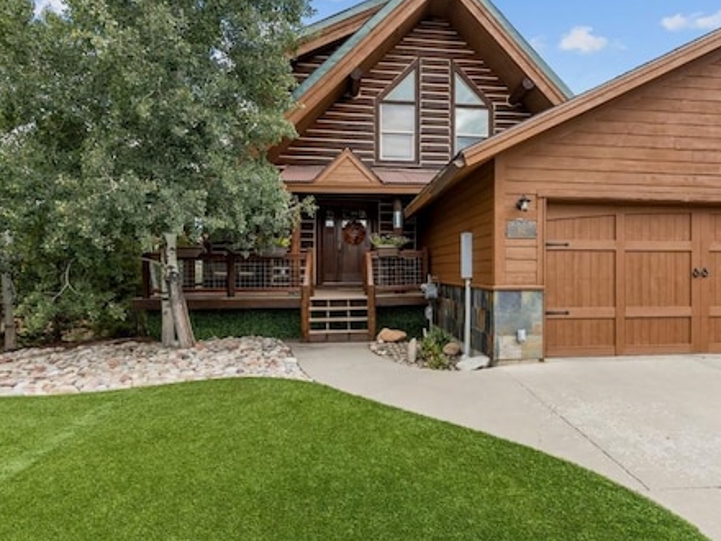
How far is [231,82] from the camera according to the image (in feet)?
23.1

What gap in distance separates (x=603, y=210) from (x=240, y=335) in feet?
21.4

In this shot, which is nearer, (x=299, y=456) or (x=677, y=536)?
(x=677, y=536)

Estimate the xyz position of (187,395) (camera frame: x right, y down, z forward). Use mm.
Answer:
(-1806, 1327, 5291)

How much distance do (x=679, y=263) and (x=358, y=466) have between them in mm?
5635

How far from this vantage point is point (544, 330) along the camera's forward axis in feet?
20.9

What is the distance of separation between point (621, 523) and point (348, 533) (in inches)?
59.1

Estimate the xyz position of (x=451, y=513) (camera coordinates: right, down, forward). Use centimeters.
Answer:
(53, 140, 273)

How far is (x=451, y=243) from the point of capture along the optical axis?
8.26 m

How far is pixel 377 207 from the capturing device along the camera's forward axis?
1113 centimetres

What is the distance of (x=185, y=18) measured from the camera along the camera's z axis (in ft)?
22.1

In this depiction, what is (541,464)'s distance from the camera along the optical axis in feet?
10.7

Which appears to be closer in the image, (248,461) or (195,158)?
(248,461)

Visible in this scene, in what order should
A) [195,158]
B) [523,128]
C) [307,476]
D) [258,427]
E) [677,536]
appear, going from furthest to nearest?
[195,158] → [523,128] → [258,427] → [307,476] → [677,536]

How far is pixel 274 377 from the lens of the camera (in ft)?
19.6

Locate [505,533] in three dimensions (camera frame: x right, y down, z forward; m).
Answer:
(0.78, 1.40, 2.50)

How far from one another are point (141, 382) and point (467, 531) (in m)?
4.86

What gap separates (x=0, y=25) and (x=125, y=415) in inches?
213

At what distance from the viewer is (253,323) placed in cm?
913

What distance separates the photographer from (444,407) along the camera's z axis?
15.4ft

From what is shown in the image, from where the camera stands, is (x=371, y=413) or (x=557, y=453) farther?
(x=371, y=413)

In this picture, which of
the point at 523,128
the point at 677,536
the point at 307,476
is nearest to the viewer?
the point at 677,536

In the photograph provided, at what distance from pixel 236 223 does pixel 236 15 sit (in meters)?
2.96
